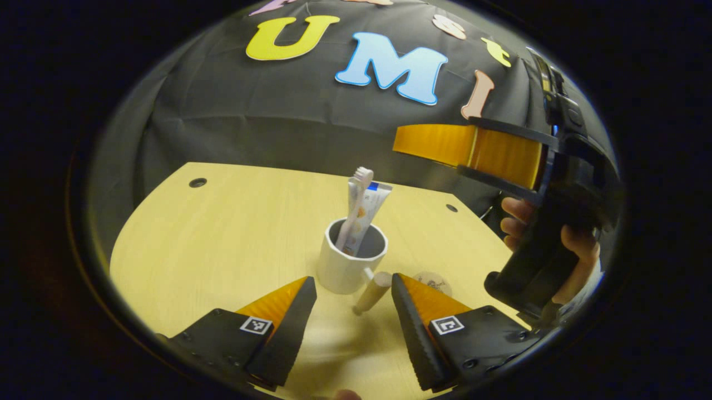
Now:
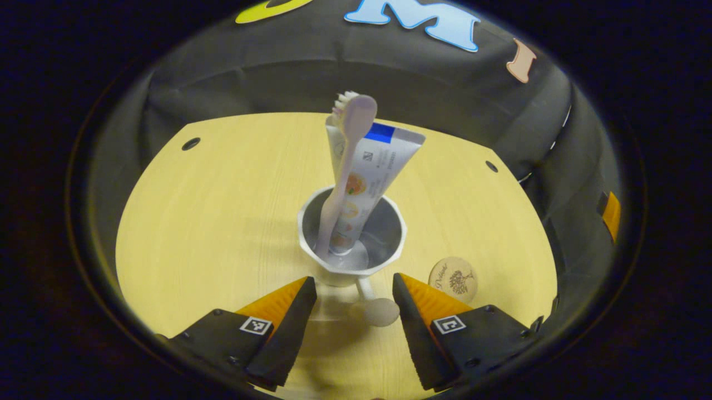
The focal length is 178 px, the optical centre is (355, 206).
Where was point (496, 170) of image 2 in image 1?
[456, 210]
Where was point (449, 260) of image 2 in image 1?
[423, 274]
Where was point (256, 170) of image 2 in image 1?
[267, 212]
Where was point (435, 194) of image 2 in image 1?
[404, 231]
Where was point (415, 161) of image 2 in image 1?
[387, 207]
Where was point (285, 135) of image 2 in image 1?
[285, 188]
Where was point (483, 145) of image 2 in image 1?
[443, 192]
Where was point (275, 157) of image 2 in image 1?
[280, 204]
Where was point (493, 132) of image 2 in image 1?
[452, 179]
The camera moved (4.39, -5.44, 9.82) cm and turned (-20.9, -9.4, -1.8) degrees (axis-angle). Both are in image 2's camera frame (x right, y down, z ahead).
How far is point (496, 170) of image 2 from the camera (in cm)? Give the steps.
In image 1: (456, 210)
Lens distortion: too large to triangulate
Depth by eye ≈ 48.5 cm
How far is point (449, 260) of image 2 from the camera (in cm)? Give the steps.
In image 1: (423, 274)
Lens distortion: too large to triangulate
Depth by eye ≈ 25.2 cm
